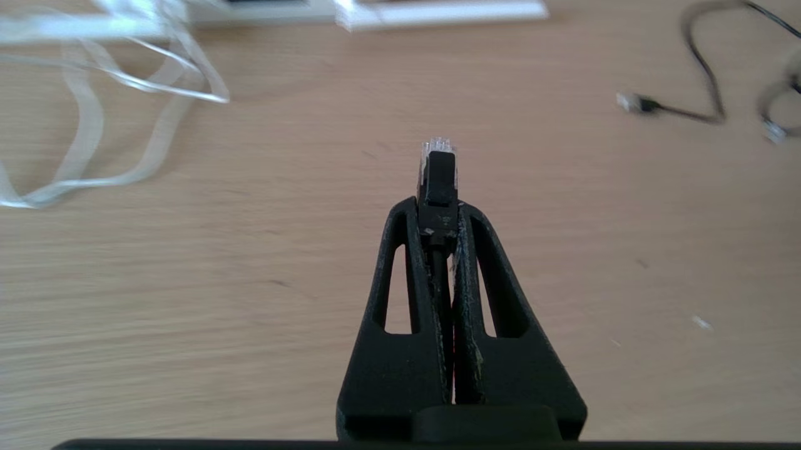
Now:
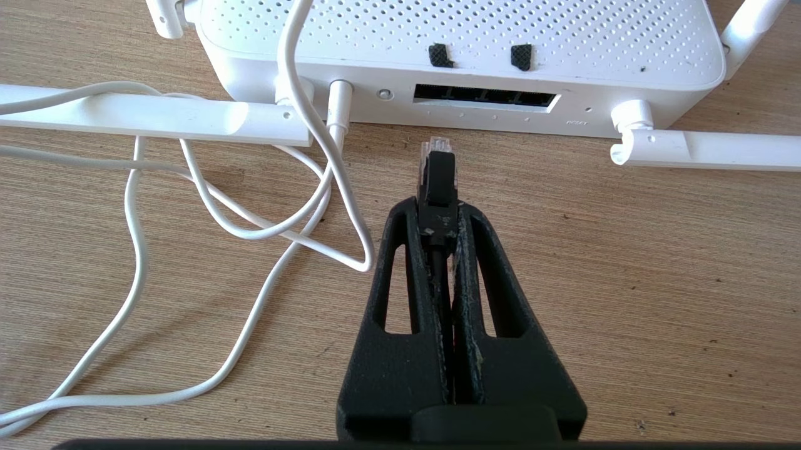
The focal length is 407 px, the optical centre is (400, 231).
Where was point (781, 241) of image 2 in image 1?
[454, 95]
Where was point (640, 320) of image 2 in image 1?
[378, 137]
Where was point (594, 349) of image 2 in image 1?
[355, 152]
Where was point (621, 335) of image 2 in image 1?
[369, 145]
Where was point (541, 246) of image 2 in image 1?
[328, 107]
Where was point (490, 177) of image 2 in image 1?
[299, 74]
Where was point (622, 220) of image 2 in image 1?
[371, 91]
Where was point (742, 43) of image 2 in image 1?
out of view
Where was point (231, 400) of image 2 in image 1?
[175, 191]
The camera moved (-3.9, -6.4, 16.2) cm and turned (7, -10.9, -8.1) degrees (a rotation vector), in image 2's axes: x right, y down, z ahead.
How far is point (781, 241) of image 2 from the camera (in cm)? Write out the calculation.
Match in image 1: (454, 95)
Lens distortion: small
Without the rotation = (454, 95) rotated by (-7, 10.9, 8.1) degrees = (548, 158)
Parallax in x = 548 - 781 = -233 px
Pixels from centre = 548 - 400 = 148 px
Depth = (focal length * move right - pixels from centre * move ahead) / parallax = (407 * (-3.9) - 148 * 16.2) / (-233) = (-1587.3 - 2397.6) / (-233) = -3984.9 / (-233) = 17.1 cm
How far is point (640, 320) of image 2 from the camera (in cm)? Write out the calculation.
Match in image 1: (378, 137)
Lens distortion: small
Without the rotation = (378, 137) rotated by (-7, 10.9, 8.1) degrees = (465, 191)
Parallax in x = 465 - 640 = -175 px
Pixels from centre = 465 - 400 = 65 px
Depth = (focal length * move right - pixels from centre * move ahead) / parallax = (407 * (-3.9) - 65 * 16.2) / (-175) = (-1587.3 - 1053) / (-175) = -2640.3 / (-175) = 15.1 cm
